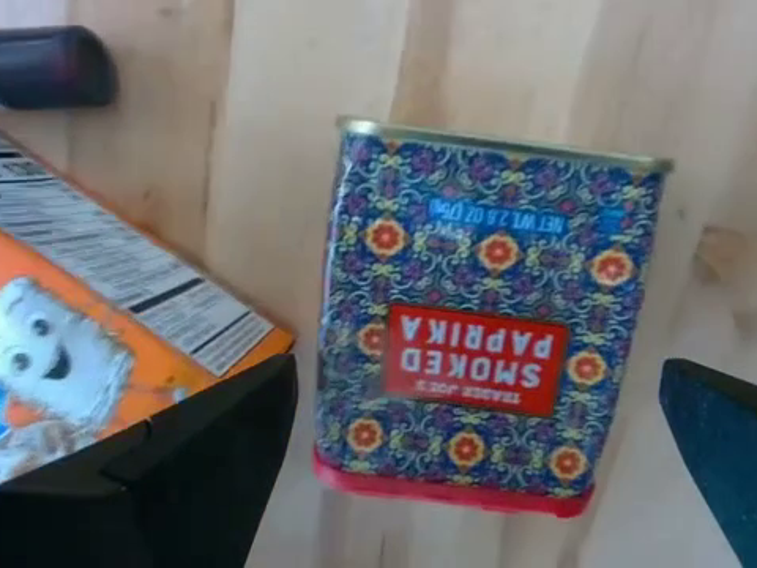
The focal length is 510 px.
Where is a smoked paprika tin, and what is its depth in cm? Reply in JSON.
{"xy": [491, 231], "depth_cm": 9.8}
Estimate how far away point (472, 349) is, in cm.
10.5
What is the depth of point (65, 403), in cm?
11.1
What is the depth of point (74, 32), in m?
0.121
